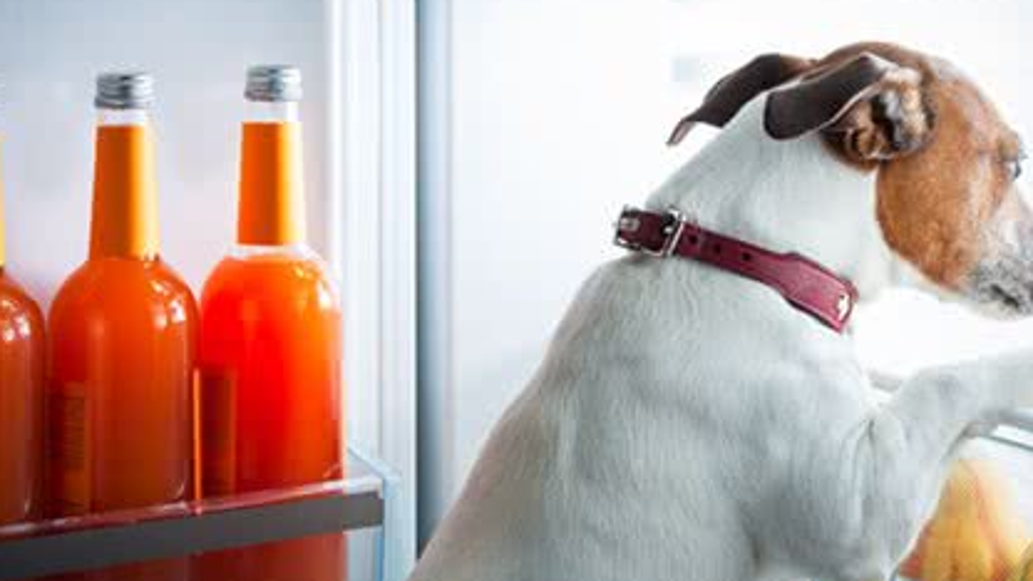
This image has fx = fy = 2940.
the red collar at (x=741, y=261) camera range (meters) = 1.22
